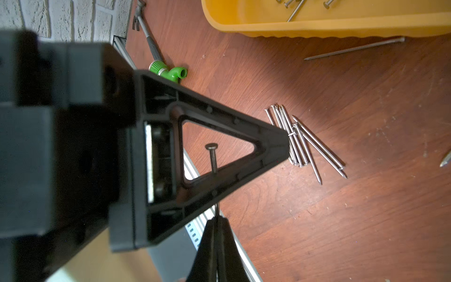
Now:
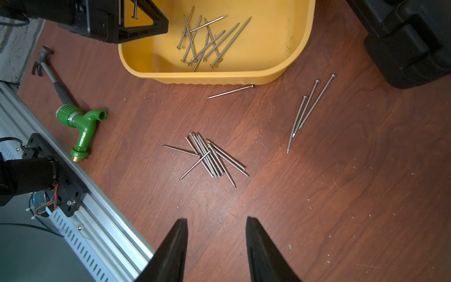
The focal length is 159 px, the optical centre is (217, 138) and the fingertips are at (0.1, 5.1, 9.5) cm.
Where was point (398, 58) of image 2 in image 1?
out of view
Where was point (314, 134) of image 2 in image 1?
out of view
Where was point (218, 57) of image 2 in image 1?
out of view
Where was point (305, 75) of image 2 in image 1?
out of view
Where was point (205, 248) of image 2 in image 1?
[267, 228]
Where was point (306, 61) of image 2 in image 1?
out of view
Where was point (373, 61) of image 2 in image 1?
out of view
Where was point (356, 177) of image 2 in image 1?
out of view
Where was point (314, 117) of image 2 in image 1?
out of view
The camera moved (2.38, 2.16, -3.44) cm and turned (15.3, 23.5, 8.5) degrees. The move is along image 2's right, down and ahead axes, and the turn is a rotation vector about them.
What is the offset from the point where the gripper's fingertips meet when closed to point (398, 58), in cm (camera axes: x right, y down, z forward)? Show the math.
Match in image 1: out of view, so can't triangulate
Depth ≈ 15.3 cm
Right of the camera ≈ 17.5 cm
Down from the camera ≈ -7.2 cm
From the fingertips = (right, down, depth) - fingertips = (17.5, -7.2, 15.3) - (0.1, 5.1, 9.5) = (17.4, -12.3, 5.8) cm
Between the fingers? no
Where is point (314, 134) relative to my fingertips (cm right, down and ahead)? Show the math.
Match in image 1: out of view, so can't triangulate
Depth ≈ 20.8 cm
Right of the camera = (x - centre x) * depth / focal length = (314 - 217) * 20.8 / 159 = 12.7 cm
Down from the camera = (y - centre y) * depth / focal length = (134 - 138) * 20.8 / 159 = -0.5 cm
From the fingertips = (right, down, depth) - fingertips = (12.7, -0.5, 20.8) - (0.1, 5.1, 9.5) = (12.6, -5.6, 11.3) cm
Between the fingers? no
